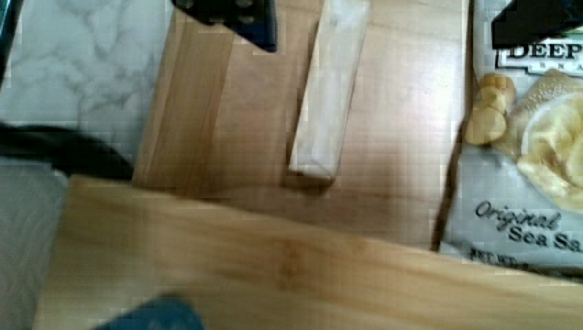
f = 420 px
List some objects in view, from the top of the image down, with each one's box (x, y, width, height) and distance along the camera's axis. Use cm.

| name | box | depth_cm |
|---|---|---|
| wooden board | [133, 0, 339, 249] | 30.8 |
| chip bag | [440, 0, 143, 279] | 24.5 |
| white wooden block | [289, 0, 81, 180] | 27.6 |
| wooden board | [34, 177, 549, 153] | 20.6 |

